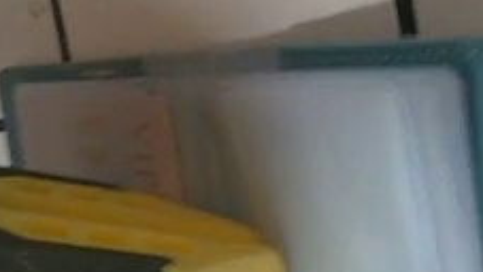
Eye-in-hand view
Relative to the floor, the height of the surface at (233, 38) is 0 inches.
